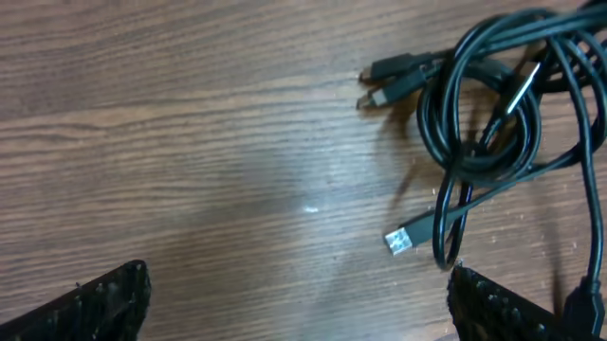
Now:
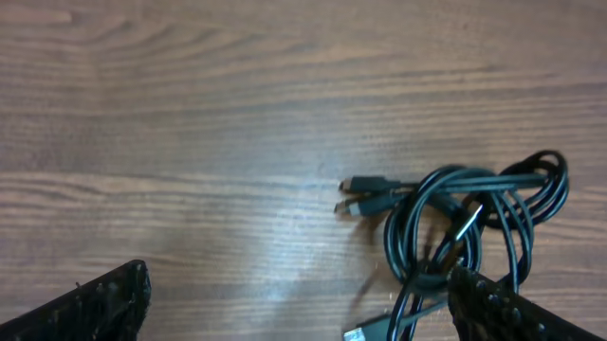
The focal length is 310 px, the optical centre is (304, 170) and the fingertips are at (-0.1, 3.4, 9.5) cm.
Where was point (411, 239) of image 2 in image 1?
[451, 116]
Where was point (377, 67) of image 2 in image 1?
out of view
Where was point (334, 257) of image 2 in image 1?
[363, 158]
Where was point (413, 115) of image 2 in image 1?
out of view
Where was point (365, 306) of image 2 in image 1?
[406, 205]
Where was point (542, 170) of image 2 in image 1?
out of view
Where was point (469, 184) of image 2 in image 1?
[522, 33]
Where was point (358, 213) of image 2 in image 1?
[385, 101]
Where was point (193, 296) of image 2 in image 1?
[218, 219]
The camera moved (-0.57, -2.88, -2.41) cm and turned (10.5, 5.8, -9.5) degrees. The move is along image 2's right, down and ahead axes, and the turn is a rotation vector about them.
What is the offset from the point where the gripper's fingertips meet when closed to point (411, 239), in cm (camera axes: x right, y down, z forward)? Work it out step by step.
Same point in image 1: (451, 116)
Lens distortion: small
Corrected for the turn = (451, 116) rotated by (-10.5, -5.8, 9.5) degrees = (415, 195)
Parallax in y = 195 - 239 = -44 px
Pixels from centre = 195 - 170 = 25 px
Depth = (focal length * move down - pixels from centre * move ahead) / parallax = (310 * (-2.88) - 25 * (-2.41)) / (-44) = (-892.8 - (-60.25)) / (-44) = -832.55 / (-44) = 18.9 cm
Right of the camera = (x - centre x) * depth / focal length = (411 - 304) * 18.9 / 310 = 6.5 cm
Down from the camera = (y - centre y) * depth / focal length = (239 - 170) * 18.9 / 310 = 4.2 cm
Offset = (right, down, depth) - fingertips = (6.5, 4.2, 18.9) - (-0.1, 3.4, 9.5) = (6.6, 0.8, 9.4) cm
Would closing now pinch that exact spot? no
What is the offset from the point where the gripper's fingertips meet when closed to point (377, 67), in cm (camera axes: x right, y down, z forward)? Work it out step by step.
Same point in image 1: out of view, so can't triangulate
Depth ~ 26.8 cm
Right of the camera = (x - centre x) * depth / focal length = (377 - 304) * 26.8 / 310 = 6.3 cm
Down from the camera = (y - centre y) * depth / focal length = (67 - 170) * 26.8 / 310 = -8.9 cm
Offset = (right, down, depth) - fingertips = (6.3, -8.9, 26.8) - (-0.1, 3.4, 9.5) = (6.4, -12.3, 17.3) cm
Would closing now pinch that exact spot? no
